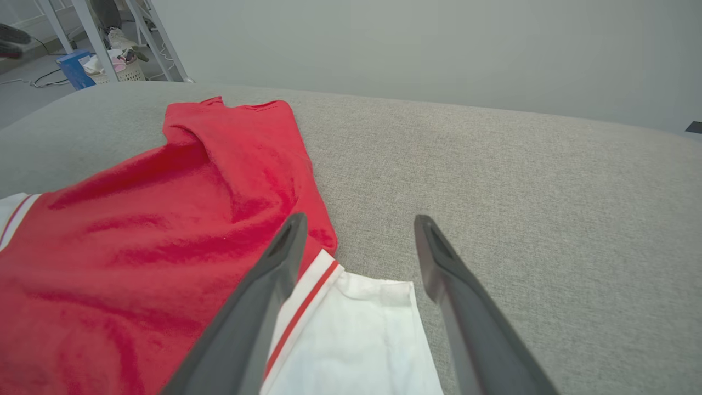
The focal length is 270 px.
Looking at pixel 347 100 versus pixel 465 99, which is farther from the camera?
pixel 465 99

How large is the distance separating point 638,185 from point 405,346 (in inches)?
10.18

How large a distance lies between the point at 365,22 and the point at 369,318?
0.521m

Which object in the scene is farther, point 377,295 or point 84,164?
point 84,164

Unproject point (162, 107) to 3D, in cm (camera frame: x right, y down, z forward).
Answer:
(-27.1, -12.8, 38.2)

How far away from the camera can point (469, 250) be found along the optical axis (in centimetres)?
19.0

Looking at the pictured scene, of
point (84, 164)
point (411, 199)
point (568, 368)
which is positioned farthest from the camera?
point (84, 164)

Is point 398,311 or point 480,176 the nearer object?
point 398,311

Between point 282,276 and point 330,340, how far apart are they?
0.096m

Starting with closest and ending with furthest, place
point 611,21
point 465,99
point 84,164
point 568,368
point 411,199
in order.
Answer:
1. point 568,368
2. point 411,199
3. point 84,164
4. point 611,21
5. point 465,99

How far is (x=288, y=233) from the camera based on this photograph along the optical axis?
0.303 feet

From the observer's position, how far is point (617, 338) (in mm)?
149

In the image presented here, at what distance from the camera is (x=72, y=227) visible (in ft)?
0.710

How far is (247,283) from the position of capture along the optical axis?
7.3cm

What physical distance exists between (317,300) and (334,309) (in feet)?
0.040

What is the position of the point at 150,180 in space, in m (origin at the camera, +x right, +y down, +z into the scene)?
(-0.191, -0.015, 0.255)

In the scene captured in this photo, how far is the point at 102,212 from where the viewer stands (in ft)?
0.759

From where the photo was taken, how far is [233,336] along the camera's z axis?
60 mm

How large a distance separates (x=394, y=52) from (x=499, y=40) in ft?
0.595

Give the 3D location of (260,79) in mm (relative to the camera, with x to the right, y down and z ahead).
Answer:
(-227, -297, 683)

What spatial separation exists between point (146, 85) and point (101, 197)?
32.0 centimetres

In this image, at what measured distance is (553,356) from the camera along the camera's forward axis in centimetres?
14.5

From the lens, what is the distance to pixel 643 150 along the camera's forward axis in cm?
27.0
